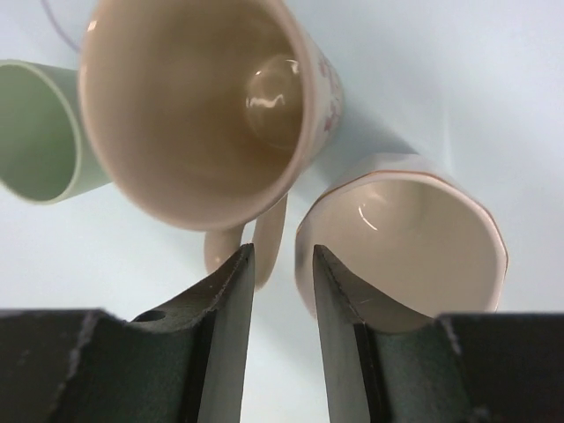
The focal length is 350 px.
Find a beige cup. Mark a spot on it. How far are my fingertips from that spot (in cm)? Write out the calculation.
Where the fingertips would meet: pixel (283, 253), depth ≈ 14.9 cm
Beige cup: pixel (194, 97), depth ≈ 18.1 cm
Ahead = object depth − fingertip depth = 18.1 − 14.9 = 3.2 cm
Right of the fingertips ≈ -4.7 cm
Down from the fingertips ≈ -7.8 cm
Total distance = √(ahead² + right² + down²) = √(3.2² + (-4.7)² + (-7.8)²) = 9.7 cm
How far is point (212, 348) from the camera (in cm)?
6.8
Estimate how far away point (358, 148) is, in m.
0.25
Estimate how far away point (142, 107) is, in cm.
14.9
